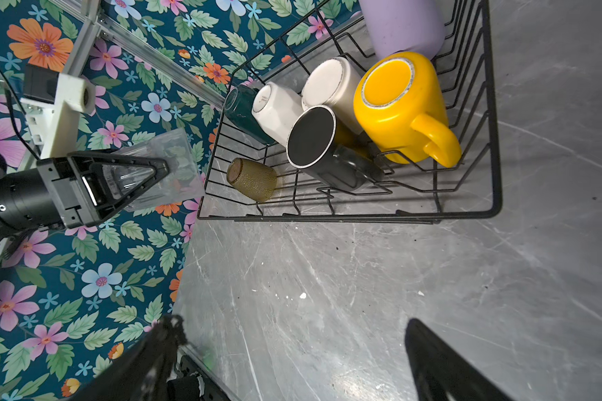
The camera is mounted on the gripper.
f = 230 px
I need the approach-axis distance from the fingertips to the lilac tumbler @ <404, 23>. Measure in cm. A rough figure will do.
27
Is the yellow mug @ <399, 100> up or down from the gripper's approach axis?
up
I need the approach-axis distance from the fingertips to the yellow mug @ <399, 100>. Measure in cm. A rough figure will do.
17
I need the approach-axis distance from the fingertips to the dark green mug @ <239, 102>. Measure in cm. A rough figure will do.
40
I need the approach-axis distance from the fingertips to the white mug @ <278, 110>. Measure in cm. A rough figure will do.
31
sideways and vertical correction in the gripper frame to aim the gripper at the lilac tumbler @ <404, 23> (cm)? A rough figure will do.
14 to the right, 14 up
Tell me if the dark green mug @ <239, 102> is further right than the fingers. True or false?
False
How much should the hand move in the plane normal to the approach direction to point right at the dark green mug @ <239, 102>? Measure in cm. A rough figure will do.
9 to the left, 4 up
